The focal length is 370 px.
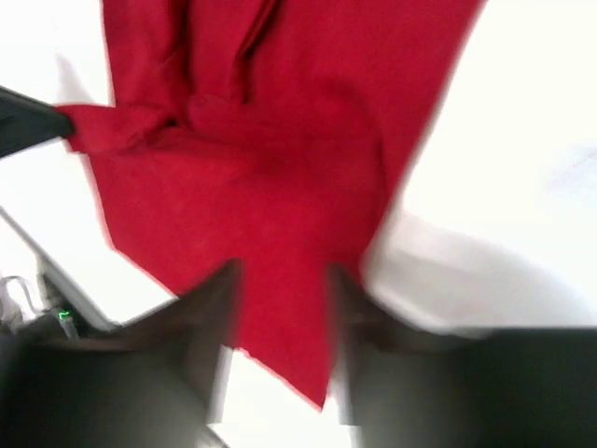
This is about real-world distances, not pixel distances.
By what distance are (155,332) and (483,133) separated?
14.0 cm

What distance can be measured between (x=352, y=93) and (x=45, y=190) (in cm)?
45.7

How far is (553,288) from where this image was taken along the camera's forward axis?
0.491 feet

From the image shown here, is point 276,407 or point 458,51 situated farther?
point 276,407

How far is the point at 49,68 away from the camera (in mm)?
348

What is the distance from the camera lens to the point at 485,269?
163 mm

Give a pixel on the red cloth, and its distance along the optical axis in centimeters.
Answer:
(262,168), 20.5 centimeters

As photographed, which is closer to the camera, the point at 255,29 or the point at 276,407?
the point at 255,29

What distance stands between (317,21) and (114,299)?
404mm

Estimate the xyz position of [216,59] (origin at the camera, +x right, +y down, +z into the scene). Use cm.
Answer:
(-4.4, -9.1, 19.4)

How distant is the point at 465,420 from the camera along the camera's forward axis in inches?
1.39

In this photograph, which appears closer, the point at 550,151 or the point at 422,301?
the point at 550,151

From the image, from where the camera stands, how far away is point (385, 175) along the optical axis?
0.560 feet

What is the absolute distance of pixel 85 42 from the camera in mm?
297

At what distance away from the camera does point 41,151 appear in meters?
0.427

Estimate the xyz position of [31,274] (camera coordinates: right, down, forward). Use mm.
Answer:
(-457, 77, 616)

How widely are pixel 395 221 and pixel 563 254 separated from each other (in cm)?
7.0

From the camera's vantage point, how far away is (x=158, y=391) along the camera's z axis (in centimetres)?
6.1
